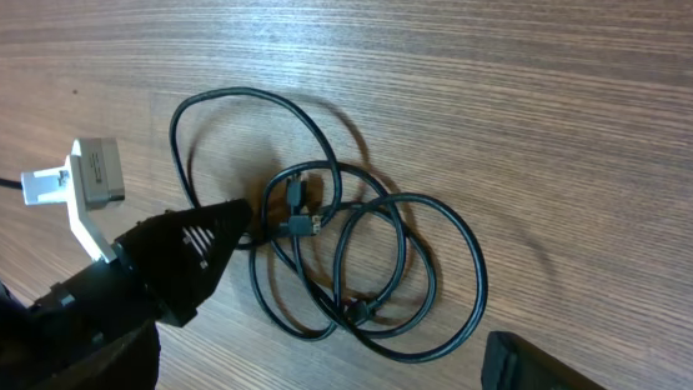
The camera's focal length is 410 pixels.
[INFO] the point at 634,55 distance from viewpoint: 21.2 cm
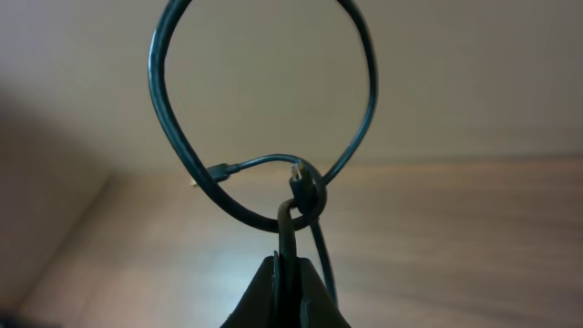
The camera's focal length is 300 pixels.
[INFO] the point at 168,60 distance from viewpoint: 49.2 cm
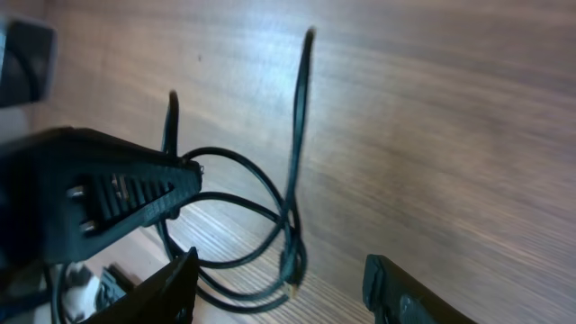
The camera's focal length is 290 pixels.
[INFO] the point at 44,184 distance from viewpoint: 14.0 cm
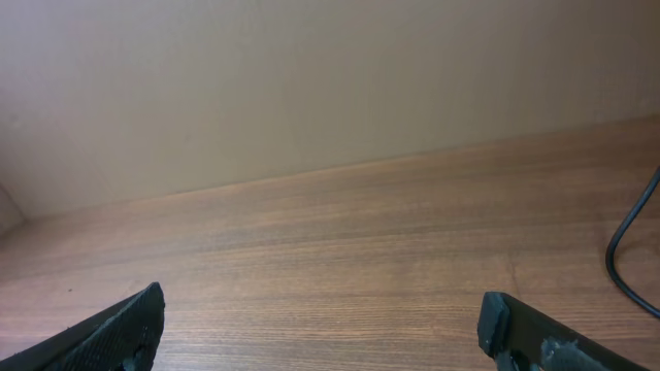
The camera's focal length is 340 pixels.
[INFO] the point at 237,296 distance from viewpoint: 39.2 cm
